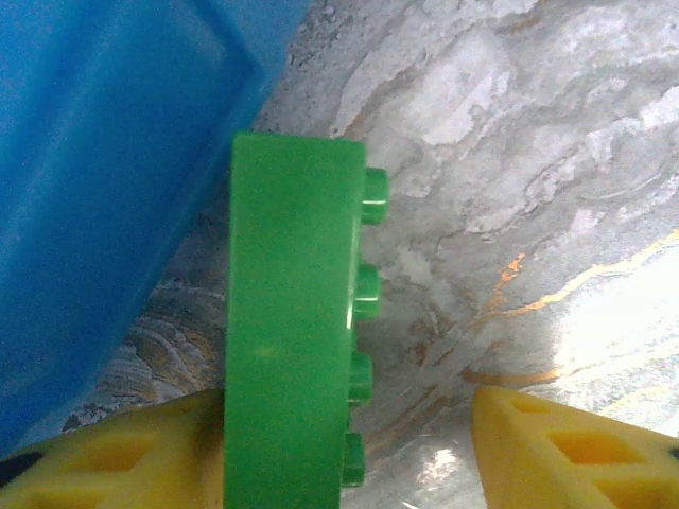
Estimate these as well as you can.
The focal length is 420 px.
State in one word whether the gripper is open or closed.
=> Open
Of the spot at pixel (399, 314) and the green brick at (286, 318), which has the smaller depth?
=> green brick at (286, 318)
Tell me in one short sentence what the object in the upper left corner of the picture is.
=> It is part of a blue plastic object that looks like a bin or tray.
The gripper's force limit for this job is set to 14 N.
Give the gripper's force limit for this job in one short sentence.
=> The gripper's force limit is 14 N.
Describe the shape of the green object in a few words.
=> Long rectangular block with round studs
